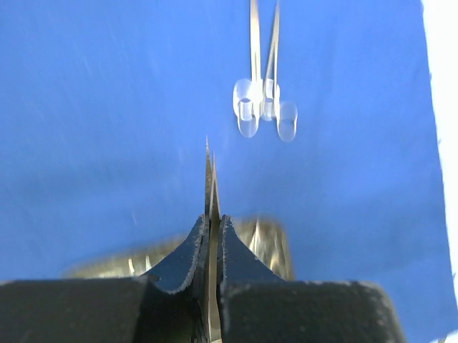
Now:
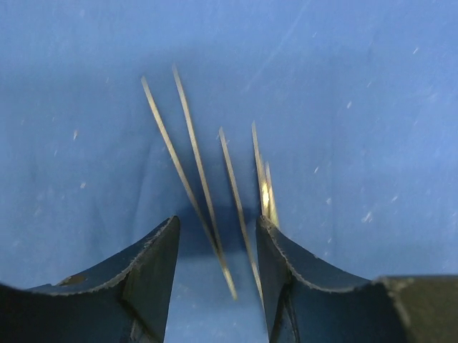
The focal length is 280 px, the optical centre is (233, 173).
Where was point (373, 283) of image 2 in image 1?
on the gripper
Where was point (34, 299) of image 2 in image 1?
on the gripper
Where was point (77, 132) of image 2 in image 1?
out of view
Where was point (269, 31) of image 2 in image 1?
out of view
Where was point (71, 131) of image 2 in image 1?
out of view
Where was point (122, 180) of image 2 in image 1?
out of view
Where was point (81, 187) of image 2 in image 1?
out of view
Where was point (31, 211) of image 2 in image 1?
out of view
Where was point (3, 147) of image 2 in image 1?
out of view
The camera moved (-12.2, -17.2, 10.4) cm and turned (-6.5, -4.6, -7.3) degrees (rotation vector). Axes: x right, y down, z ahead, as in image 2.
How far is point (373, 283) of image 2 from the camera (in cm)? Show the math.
Same point in image 1: it moves with the camera, so can't triangulate
Estimated depth ≈ 3.6 cm
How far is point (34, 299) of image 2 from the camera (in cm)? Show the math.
Same point in image 1: it moves with the camera, so can't triangulate
Estimated depth ≈ 4.1 cm
